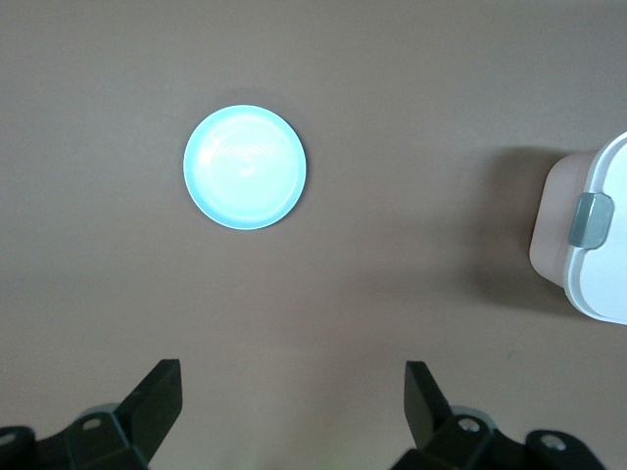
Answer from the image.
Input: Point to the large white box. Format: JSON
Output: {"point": [601, 235]}
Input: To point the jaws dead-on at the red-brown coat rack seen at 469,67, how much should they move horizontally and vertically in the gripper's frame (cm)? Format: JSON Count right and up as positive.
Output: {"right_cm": null, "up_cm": null}
